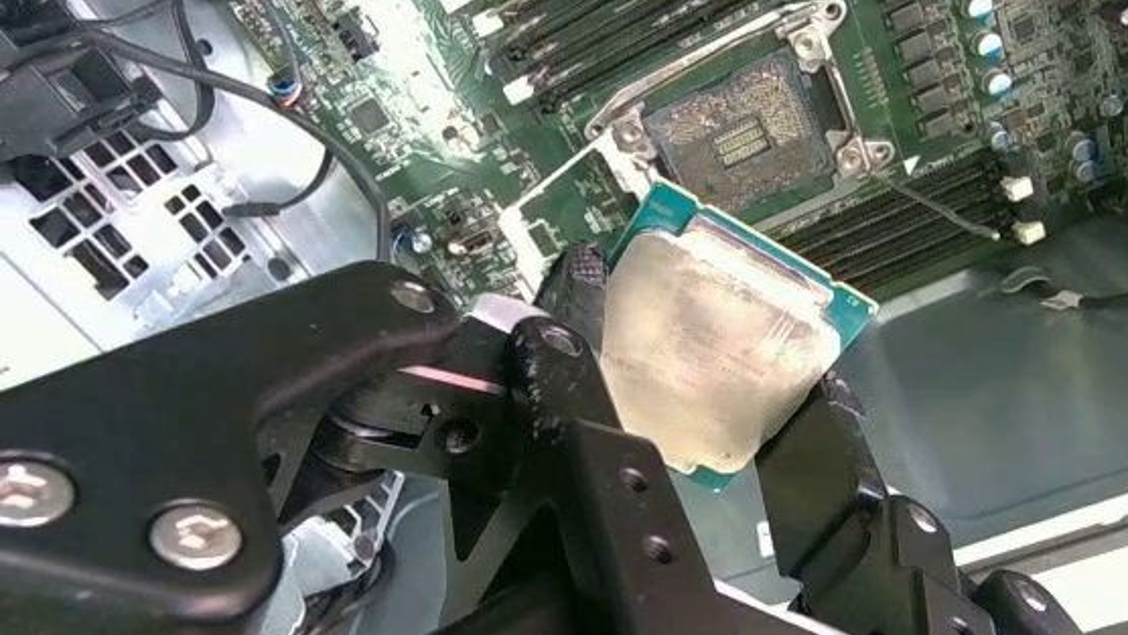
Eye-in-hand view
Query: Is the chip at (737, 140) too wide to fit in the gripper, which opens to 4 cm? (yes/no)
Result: yes
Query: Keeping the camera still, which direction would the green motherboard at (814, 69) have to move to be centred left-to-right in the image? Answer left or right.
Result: left
